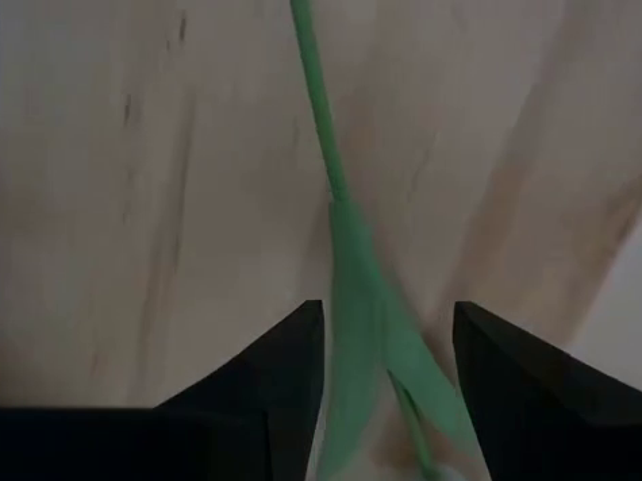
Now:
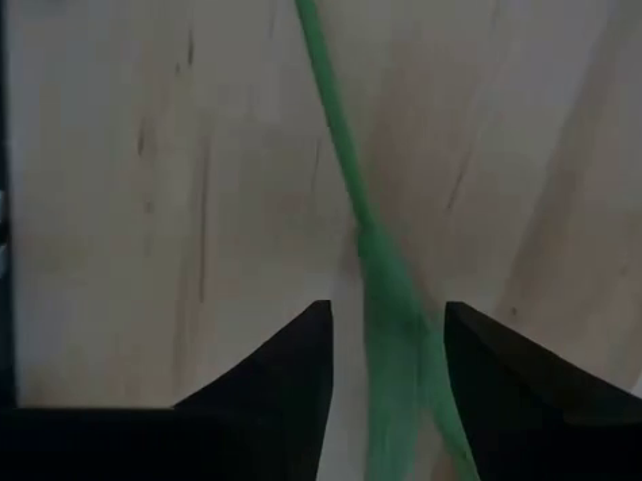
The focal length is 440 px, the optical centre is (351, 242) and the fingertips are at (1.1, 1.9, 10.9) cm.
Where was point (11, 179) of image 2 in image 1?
out of view
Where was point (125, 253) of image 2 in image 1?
[100, 219]
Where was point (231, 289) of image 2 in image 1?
[204, 260]
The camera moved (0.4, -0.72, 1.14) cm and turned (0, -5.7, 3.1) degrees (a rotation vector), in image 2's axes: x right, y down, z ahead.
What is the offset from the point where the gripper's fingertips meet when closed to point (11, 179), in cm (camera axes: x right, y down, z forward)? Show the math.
Same point in image 1: out of view, so can't triangulate
Estimated depth ≈ 13.2 cm
Right of the camera = (x − centre x) × depth ÷ focal length = (11 − 351) × 13.2 ÷ 440 = -10.2 cm
Down from the camera = (y − centre y) × depth ÷ focal length = (179 − 242) × 13.2 ÷ 440 = -1.9 cm
From the fingertips = (right, down, depth) − fingertips = (-10.2, -1.9, 13.2) − (1.1, 1.9, 10.9) = (-11.3, -3.8, 2.3) cm
Between the fingers? no
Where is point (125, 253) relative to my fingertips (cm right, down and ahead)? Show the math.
Same point in image 1: (100, 219)
Lens distortion: small
Corrected for the turn = (100, 219) rotated by (0, 5.7, -3.1) degrees = (154, 232)
Disparity in x = 154 − 125 = 29 px
Pixels from centre = 154 − 351 = -197 px
Depth = (focal length × move right − pixels from centre × move ahead) ÷ disparity = (440 × 0.4 − (-197) × 1.14) ÷ 29 = (176 − (-224.58)) ÷ 29 = 400.58 ÷ 29 = 13.8 cm
Right of the camera = (x − centre x) × depth ÷ focal length = (125 − 351) × 13.8 ÷ 440 = -7.1 cm
Down from the camera = (y − centre y) × depth ÷ focal length = (253 − 242) × 13.8 ÷ 440 = 0.3 cm
From the fingertips = (right, down, depth) − fingertips = (-7.1, 0.3, 13.8) − (1.1, 1.9, 10.9) = (-8.2, -1.6, 2.9) cm
Between the fingers? no
